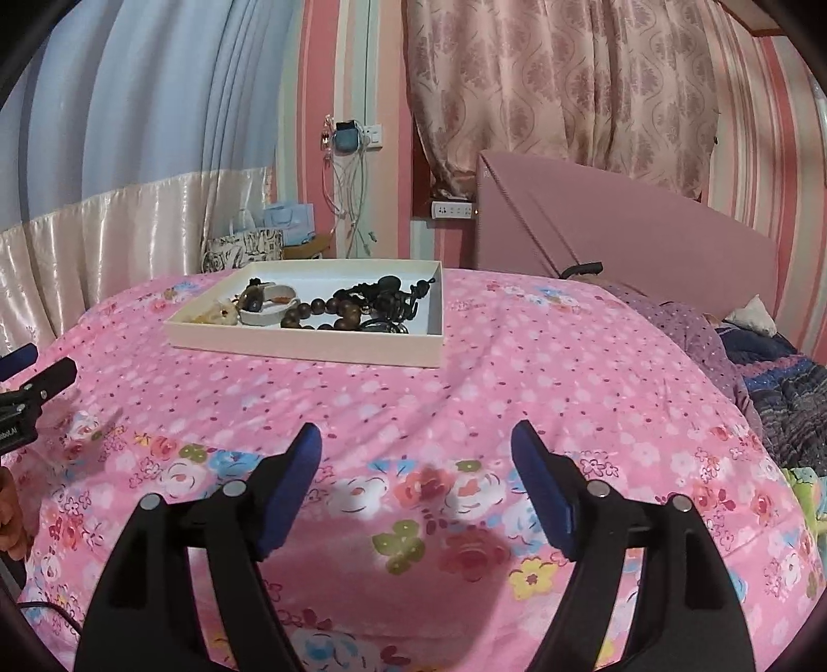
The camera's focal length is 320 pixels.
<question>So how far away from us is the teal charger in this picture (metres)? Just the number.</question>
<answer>0.947</answer>
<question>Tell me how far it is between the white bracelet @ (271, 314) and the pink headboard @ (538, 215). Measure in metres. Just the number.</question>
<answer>0.930</answer>
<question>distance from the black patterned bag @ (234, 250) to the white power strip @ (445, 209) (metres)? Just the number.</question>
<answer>0.701</answer>
